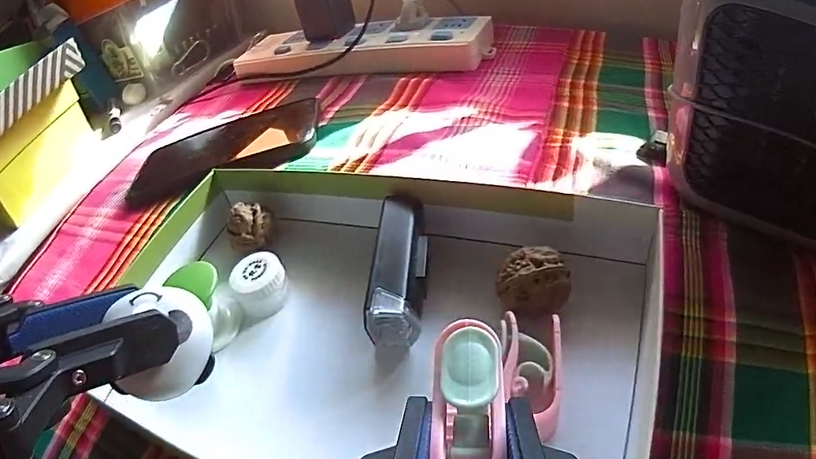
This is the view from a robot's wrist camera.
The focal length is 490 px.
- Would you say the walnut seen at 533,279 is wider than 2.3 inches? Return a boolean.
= false
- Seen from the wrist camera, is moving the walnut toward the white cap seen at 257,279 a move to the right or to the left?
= left
